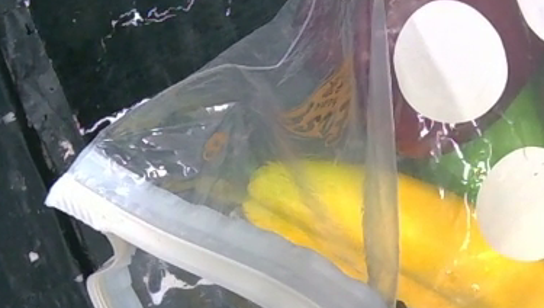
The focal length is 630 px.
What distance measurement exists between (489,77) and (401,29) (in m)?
0.024

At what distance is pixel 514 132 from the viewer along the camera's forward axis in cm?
14.9

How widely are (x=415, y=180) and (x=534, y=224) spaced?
32 mm

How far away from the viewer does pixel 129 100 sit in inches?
14.04

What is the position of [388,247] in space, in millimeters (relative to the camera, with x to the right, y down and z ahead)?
(27, 21, 141)

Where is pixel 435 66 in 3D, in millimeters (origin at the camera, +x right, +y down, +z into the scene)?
(39, -21, 150)

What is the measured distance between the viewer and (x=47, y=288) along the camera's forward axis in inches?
14.81

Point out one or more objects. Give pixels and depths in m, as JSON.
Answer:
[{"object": "yellow banana", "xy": [454, 276], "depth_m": 0.146}]

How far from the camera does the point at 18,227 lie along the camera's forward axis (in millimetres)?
382

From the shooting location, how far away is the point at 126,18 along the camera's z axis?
1.172 ft

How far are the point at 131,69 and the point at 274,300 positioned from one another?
0.257 m

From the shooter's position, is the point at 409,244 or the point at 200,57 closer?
the point at 409,244

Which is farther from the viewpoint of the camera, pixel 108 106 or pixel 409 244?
pixel 108 106

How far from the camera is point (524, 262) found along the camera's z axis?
0.481ft

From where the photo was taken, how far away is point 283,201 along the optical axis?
147 mm

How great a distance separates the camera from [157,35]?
0.351 meters

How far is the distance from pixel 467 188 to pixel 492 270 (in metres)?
0.021

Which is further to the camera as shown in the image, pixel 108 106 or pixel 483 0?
pixel 108 106
